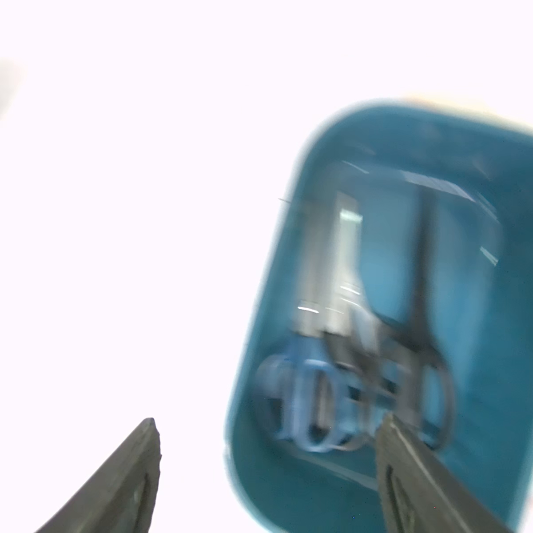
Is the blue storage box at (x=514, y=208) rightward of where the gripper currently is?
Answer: yes
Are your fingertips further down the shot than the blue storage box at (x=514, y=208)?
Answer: yes
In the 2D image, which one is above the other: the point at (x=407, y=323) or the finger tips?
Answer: the point at (x=407, y=323)
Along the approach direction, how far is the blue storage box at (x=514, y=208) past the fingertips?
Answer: 13.5 centimeters
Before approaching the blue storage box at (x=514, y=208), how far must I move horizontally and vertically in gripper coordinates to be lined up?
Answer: 16.8 centimeters right, then 2.7 centimeters up
